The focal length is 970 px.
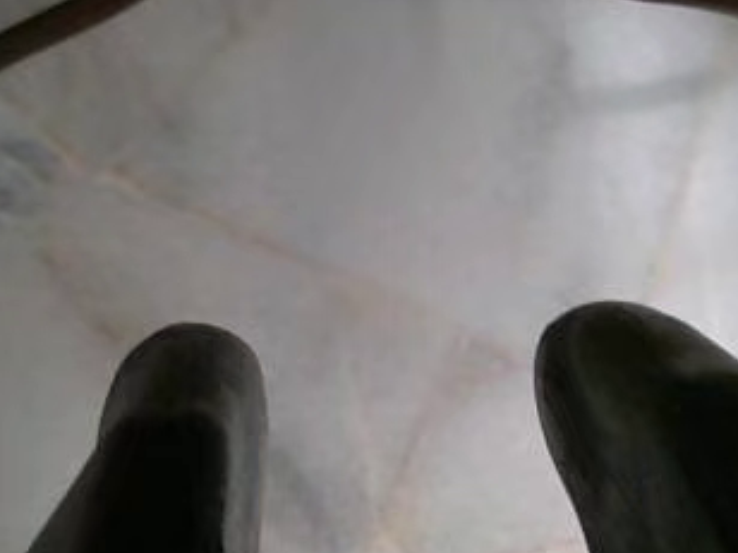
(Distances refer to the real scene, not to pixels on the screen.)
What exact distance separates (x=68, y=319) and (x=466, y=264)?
0.902ft

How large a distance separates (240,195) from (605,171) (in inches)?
9.99

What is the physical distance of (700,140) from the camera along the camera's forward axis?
2.271ft

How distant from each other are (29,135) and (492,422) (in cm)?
37.7

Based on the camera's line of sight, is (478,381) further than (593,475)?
Yes

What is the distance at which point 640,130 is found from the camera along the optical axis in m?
0.690

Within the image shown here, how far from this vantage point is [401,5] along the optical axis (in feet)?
2.268

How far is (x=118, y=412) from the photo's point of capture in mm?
78

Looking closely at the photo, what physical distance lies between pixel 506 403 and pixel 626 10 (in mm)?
293

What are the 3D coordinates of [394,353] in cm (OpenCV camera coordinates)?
(1.6, 5.2, 65.3)

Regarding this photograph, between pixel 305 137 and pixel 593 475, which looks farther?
pixel 305 137

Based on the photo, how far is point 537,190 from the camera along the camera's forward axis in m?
0.678

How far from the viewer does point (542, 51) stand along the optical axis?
694mm

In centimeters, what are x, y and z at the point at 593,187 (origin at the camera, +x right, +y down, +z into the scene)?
(15.4, -6.1, 68.2)

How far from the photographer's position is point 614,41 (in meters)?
0.699

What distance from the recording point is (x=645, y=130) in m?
0.691

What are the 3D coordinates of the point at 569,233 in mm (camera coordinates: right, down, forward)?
(137, -29, 675)

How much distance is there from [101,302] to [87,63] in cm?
17.2

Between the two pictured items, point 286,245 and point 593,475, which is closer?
point 593,475

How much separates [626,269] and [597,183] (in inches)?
2.48

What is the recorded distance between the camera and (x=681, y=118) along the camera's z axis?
694 mm
